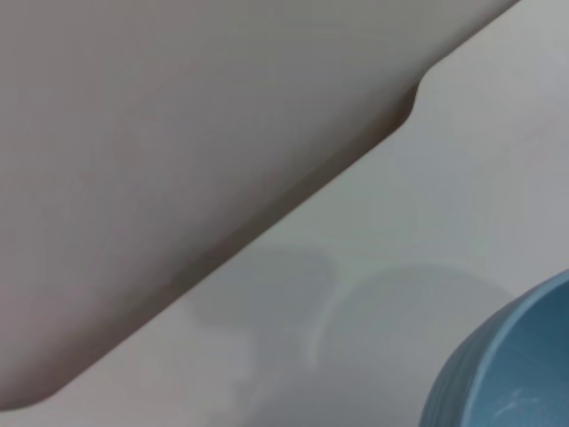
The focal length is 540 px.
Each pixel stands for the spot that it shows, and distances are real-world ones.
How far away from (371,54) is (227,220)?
0.151 meters

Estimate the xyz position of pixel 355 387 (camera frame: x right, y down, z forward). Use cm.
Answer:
(4.5, 10.1, 32.2)

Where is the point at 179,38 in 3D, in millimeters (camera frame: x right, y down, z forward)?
(-44, -79, 241)

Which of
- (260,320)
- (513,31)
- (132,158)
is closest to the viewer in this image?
(132,158)

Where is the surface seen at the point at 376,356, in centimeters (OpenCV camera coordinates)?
(5.9, 8.5, 32.9)

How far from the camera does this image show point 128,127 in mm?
259

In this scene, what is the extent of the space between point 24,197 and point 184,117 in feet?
0.281

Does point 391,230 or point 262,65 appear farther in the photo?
point 391,230

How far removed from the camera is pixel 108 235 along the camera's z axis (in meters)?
0.308

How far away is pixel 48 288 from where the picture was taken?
12.01 inches

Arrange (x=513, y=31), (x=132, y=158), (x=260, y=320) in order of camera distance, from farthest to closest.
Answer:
(x=513, y=31)
(x=260, y=320)
(x=132, y=158)

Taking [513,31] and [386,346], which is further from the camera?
[513,31]

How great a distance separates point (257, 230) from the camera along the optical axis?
42.9 centimetres

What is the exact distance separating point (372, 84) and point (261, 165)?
10.5 centimetres

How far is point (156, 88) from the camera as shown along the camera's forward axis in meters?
0.253

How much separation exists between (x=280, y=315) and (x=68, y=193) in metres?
0.151

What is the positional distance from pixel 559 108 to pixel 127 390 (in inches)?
14.20

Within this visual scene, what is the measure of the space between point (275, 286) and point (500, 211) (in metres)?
0.161

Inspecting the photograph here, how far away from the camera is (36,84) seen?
210 mm

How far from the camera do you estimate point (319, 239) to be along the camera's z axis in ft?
1.210

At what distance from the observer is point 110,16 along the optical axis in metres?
0.211

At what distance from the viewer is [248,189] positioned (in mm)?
377

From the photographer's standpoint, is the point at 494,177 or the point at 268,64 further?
the point at 494,177
